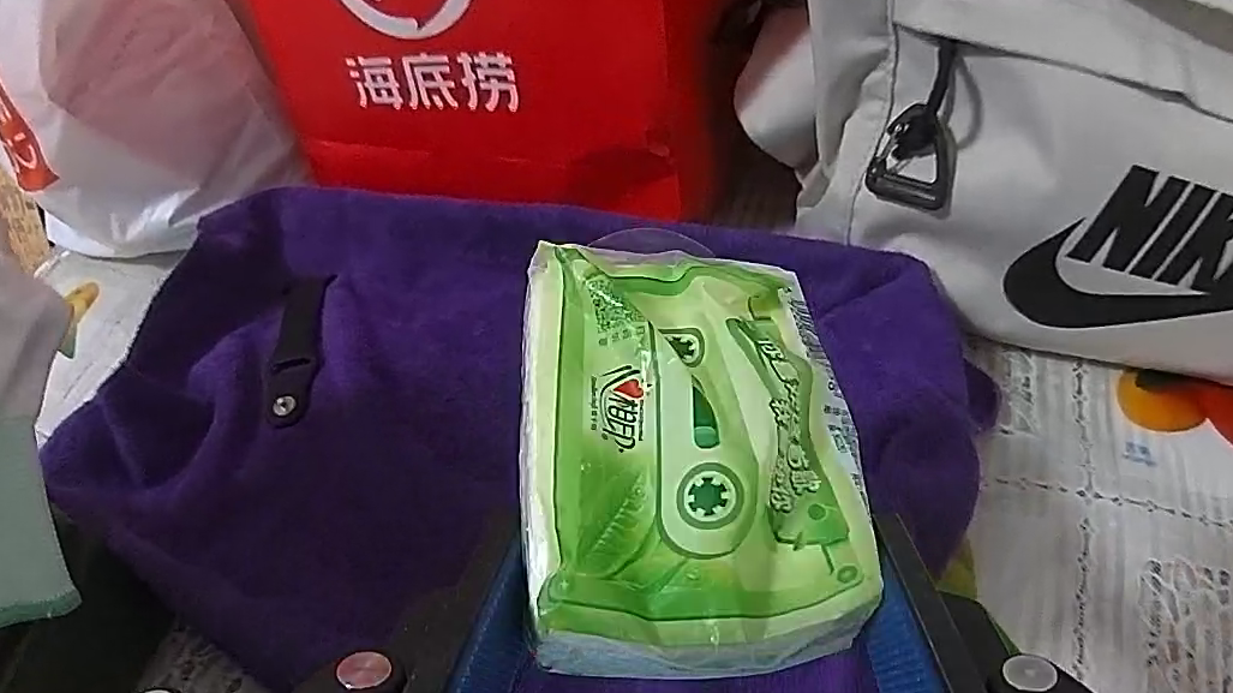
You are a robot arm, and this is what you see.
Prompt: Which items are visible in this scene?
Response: The scene contains a green tissue pack, a purple fabric item, a red bag, a white plastic bag, a light grey Nike bag and a patterned table covering.

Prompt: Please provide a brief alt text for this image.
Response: Green tissue pack amid assorted bags

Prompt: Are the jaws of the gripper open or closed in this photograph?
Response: Open, with jaws apart

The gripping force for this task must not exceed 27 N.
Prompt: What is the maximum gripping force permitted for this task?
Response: The maximum permitted gripping force is 27 N.

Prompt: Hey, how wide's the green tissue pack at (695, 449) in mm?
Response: 51 mm

